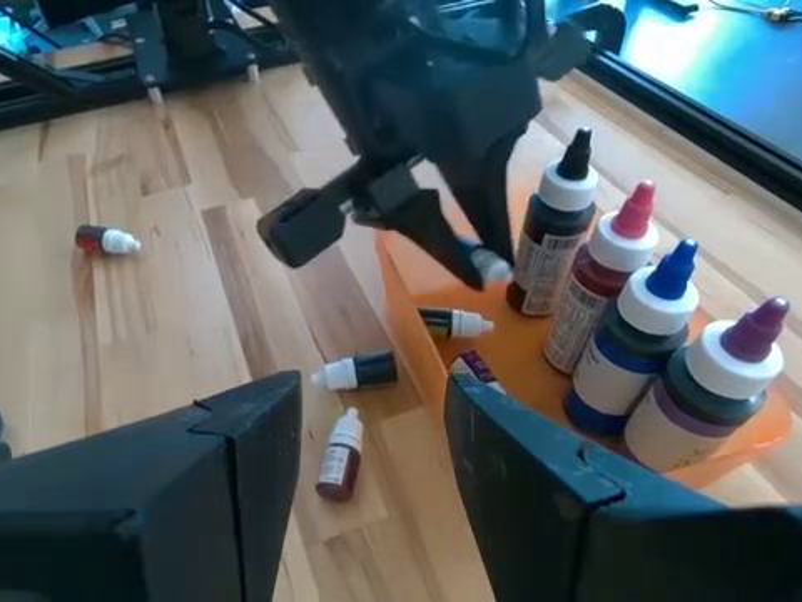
**If you swept your eyes up from the bottom edge of the picture, which of the red-labelled bottle at column 617, row 251 or the white cap at column 737, row 378 would you come to first?**
the white cap

**Swinging the camera to the left, is the red-labelled bottle at column 617, row 251 lost from view earlier or later than the middle of the current shot?**
earlier

